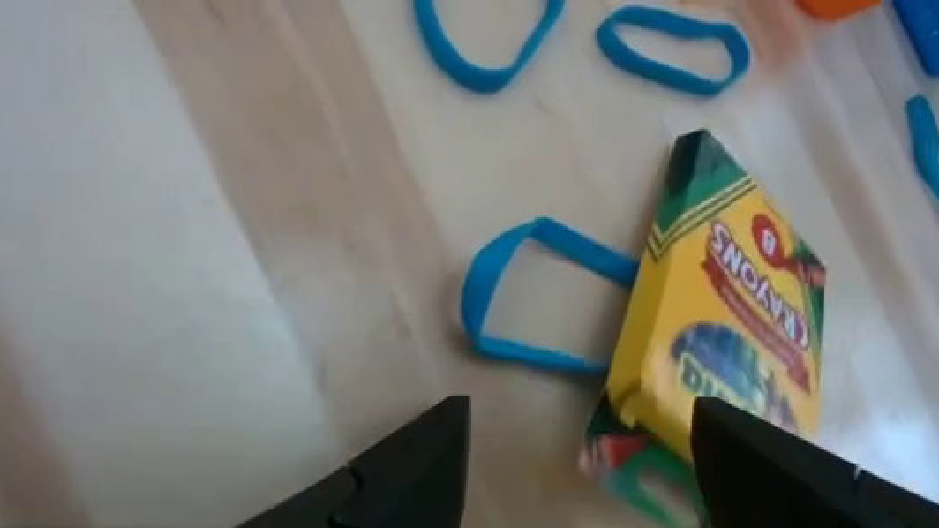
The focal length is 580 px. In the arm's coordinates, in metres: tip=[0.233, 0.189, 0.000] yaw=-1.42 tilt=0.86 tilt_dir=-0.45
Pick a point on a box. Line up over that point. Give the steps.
Box: pixel (722, 327)
Where the gripper would land: (532, 427)
Offset right in the picture ~ 0.044 m
Offset up in the picture ~ 0.026 m
Picture right, in the arm's axes = (cos(yaw), sin(yaw)) = (cos(-1.42), sin(-1.42)) = (0.150, -0.989)
Picture up, in the arm's axes = (-sin(yaw), cos(yaw)) = (0.989, 0.150)
Move = offset right * picture right + offset up * picture up = 0.044 * (0.150, -0.989) + 0.026 * (0.989, 0.150) = (0.032, -0.040) m
Target = tip + move = (0.233, 0.189) + (0.032, -0.040) = (0.265, 0.149) m
Length of the move = sqrt(0.032**2 + (-0.040)**2) = 0.051 m
Already lined up (within 0.02 m)? 0.051 >= 0.02, so no
